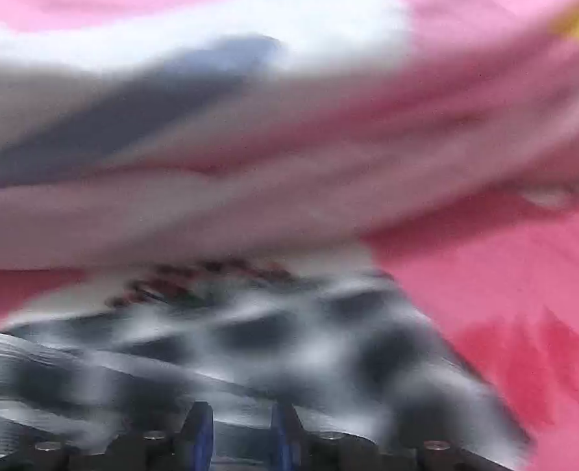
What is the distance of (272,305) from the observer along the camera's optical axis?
0.28 metres

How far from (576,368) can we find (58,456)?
294 millimetres

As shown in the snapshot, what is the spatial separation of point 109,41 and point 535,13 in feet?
0.91

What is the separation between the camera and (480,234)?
1.169 ft

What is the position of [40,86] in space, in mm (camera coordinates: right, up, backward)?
(-122, 79, -212)

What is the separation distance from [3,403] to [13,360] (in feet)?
0.08

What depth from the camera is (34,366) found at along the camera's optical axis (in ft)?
0.71

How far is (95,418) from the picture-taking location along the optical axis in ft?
0.66

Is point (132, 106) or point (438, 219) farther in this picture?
point (438, 219)

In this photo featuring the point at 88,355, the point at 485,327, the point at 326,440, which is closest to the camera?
the point at 326,440

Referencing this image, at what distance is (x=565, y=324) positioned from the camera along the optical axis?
29.0 cm

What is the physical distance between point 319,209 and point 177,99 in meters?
0.13

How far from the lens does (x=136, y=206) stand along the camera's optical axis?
0.28 meters

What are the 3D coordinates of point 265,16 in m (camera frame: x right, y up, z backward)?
(-0.010, 0.111, -0.227)

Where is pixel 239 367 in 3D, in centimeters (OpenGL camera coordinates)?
(-2.5, -6.6, -23.4)

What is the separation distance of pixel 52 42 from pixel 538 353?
0.32 meters

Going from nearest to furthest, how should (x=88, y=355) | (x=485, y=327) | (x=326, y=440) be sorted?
1. (x=326, y=440)
2. (x=88, y=355)
3. (x=485, y=327)

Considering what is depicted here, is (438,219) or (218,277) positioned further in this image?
(438,219)

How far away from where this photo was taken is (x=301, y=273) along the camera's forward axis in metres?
0.30

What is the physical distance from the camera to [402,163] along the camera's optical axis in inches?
12.88

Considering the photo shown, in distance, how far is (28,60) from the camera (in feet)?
0.66

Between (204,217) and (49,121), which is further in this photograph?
(204,217)

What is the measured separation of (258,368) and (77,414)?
0.09m
